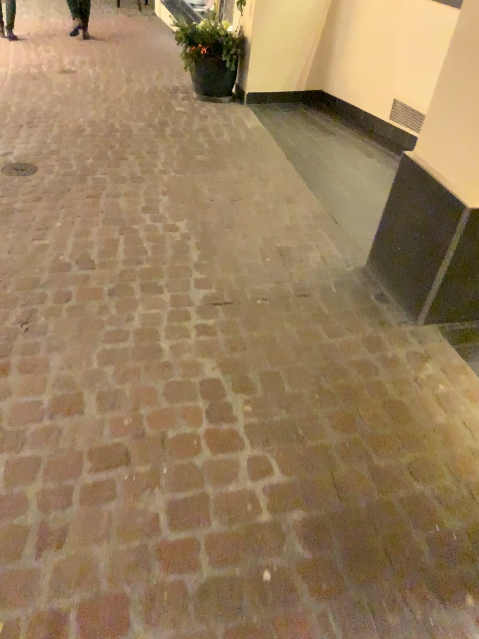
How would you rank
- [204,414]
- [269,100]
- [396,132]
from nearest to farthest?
[204,414], [396,132], [269,100]

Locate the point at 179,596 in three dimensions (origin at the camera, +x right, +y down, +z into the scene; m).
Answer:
(-0.13, 0.62, 1.15)

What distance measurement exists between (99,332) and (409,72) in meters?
2.96

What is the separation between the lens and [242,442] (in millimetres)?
1530

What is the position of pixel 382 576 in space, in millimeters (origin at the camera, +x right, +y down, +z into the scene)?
(331, 610, 1231)

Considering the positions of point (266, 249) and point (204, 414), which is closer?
point (204, 414)

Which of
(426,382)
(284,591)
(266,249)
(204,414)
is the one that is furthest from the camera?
(266,249)

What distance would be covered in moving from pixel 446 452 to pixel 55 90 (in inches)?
174

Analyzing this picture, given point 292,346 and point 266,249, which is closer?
point 292,346

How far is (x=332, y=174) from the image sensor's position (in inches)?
131

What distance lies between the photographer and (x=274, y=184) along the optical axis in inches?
125

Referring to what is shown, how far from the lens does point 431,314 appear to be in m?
2.06

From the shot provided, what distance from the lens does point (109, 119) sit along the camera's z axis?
3.99 m

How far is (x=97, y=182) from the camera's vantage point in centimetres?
300

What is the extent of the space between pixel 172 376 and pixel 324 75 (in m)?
3.79

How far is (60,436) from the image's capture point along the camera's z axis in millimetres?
1487

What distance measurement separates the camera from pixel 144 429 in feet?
5.05

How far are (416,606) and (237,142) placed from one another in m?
3.22

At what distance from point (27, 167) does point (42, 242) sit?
0.95m

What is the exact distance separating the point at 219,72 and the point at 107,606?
434 centimetres

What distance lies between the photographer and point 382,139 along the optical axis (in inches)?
155

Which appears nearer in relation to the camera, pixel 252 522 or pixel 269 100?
pixel 252 522

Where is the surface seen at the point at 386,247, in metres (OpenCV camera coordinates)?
(0.62, -0.28, 2.23)
